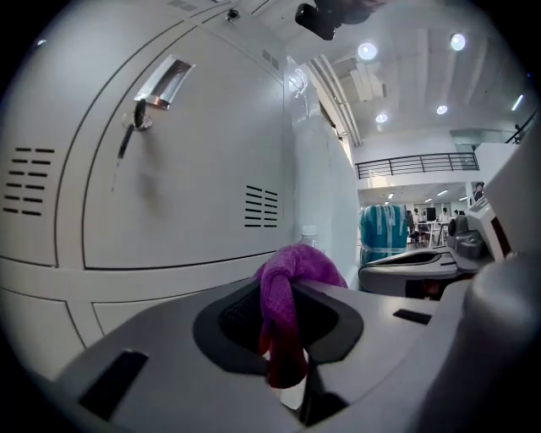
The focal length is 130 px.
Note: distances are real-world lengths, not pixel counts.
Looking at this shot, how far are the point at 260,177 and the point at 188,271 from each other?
0.509 ft

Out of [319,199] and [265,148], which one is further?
[319,199]

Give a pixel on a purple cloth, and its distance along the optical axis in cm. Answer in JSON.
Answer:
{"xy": [278, 296], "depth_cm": 7.9}

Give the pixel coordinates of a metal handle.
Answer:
(165,80)

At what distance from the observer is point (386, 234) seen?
897 mm

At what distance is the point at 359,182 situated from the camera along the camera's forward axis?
17.266ft

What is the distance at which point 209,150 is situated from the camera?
0.423 ft

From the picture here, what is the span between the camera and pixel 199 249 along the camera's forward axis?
4.74 inches

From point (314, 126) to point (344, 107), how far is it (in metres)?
5.471

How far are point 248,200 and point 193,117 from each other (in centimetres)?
12.5

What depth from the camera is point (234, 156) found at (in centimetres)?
15.4

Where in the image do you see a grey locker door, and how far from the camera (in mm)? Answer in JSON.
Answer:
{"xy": [182, 182], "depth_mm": 109}

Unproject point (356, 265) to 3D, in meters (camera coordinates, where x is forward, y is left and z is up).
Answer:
(0.546, -0.421, -0.248)

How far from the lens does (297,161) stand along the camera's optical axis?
0.953ft

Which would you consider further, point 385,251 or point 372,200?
point 372,200

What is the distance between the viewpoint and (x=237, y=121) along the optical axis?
0.156 meters

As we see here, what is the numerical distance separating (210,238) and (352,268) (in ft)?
1.912

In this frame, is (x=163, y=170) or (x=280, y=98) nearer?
(x=163, y=170)

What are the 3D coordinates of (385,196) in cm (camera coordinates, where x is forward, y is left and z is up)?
(449.2, -496.6, 86.6)

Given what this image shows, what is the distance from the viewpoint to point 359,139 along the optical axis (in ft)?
16.125
